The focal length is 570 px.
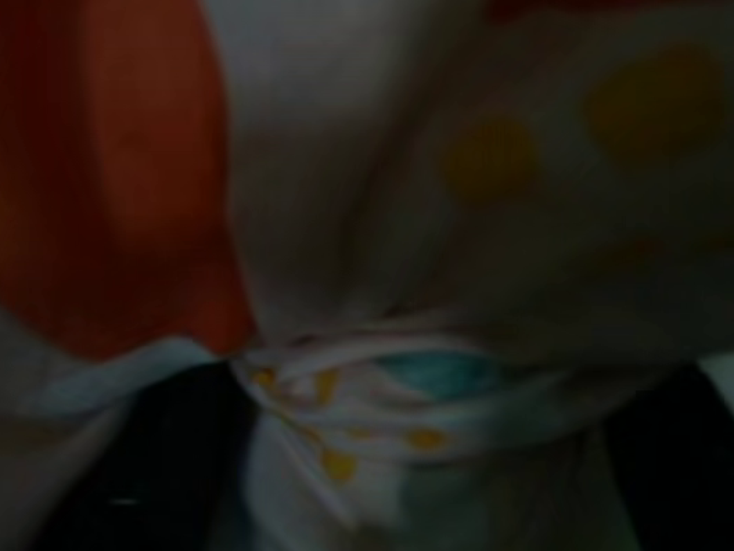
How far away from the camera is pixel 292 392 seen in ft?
0.246

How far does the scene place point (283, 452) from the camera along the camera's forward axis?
87mm

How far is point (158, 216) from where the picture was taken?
6.3cm

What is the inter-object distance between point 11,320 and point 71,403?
13 millimetres

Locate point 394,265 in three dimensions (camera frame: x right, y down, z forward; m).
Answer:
(0.003, -0.001, 0.066)

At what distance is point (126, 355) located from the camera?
2.87 inches

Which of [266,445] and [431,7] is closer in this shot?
[431,7]

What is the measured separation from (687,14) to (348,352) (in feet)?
0.199

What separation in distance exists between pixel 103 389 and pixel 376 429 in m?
0.036

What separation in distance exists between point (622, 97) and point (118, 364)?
2.79 inches

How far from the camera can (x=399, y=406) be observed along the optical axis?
0.074 meters

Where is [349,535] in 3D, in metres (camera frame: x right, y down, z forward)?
(-0.003, 0.039, 0.085)

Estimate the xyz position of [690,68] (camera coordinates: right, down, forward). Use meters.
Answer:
(0.041, -0.026, 0.071)

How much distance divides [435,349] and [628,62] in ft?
0.142

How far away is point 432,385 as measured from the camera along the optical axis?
0.071 meters

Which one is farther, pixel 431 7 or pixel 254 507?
pixel 254 507

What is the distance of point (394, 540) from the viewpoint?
0.084 m

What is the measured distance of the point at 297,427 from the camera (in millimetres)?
82

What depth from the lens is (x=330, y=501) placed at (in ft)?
0.278

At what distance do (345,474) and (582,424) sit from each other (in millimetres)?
34
